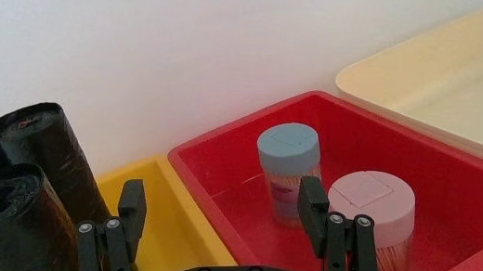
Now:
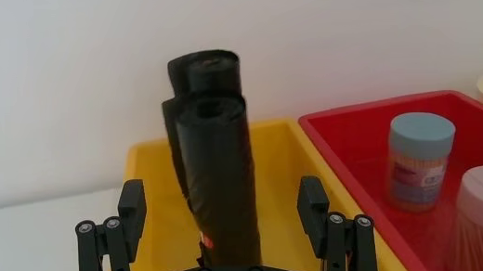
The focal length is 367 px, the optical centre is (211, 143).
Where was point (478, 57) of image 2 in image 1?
[331, 53]
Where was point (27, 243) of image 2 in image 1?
out of view
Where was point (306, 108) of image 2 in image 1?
[177, 138]
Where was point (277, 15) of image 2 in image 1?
[115, 47]
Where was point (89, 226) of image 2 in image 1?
on the gripper
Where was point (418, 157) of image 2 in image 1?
[289, 174]
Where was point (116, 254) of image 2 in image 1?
on the gripper
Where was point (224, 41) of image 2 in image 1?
[60, 86]
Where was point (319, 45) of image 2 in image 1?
[173, 71]
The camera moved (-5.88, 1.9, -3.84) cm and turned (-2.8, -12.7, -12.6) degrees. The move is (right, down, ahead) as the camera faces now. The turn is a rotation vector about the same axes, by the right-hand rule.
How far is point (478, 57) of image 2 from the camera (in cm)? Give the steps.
Same point in image 1: (331, 53)
Lens distortion: too large to triangulate
Depth by eye ≈ 44.6 cm
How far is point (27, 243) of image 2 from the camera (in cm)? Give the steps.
Same point in image 1: out of view, so can't triangulate
Depth by eye ≈ 37.0 cm
